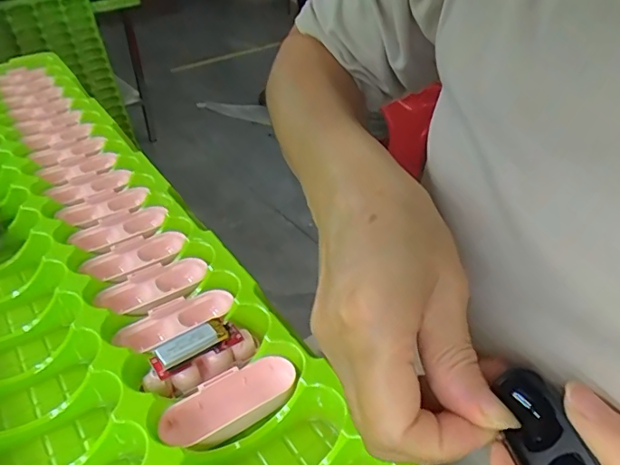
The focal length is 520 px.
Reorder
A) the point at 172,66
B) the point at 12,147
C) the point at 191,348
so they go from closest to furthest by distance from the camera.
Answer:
the point at 191,348, the point at 12,147, the point at 172,66

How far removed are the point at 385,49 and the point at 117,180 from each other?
0.666 ft

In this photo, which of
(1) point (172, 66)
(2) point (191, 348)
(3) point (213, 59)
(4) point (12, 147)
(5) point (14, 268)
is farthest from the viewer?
(3) point (213, 59)

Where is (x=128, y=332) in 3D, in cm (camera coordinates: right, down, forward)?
(-9.2, 5.1, 26.2)

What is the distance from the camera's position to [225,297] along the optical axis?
0.931 feet

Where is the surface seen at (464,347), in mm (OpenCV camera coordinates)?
(55, 41, 185)

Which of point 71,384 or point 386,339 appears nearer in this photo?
point 386,339

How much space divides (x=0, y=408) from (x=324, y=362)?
155mm

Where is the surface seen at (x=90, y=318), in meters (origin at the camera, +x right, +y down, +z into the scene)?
(-0.107, 0.042, 0.253)

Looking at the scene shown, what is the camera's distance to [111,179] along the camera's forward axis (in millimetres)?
366

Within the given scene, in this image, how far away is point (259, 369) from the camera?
0.814ft

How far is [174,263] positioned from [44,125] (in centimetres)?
19.9

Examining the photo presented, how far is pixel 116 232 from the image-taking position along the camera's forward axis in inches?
12.88

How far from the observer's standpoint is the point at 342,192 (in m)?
0.215

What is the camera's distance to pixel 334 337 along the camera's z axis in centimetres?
18.1

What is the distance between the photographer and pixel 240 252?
4.517 feet

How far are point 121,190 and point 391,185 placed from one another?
22.2cm

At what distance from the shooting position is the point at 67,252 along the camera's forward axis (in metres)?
0.292

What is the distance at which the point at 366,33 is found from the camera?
311 millimetres

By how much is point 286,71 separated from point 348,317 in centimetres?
21.9

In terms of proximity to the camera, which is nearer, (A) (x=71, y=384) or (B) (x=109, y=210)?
(A) (x=71, y=384)

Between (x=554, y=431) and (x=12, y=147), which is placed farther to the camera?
(x=12, y=147)

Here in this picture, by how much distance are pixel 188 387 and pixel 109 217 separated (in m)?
0.137
